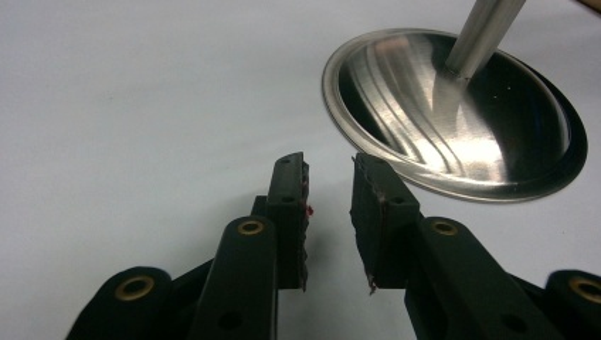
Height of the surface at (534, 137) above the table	0.0 centimeters
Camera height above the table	11.2 centimeters
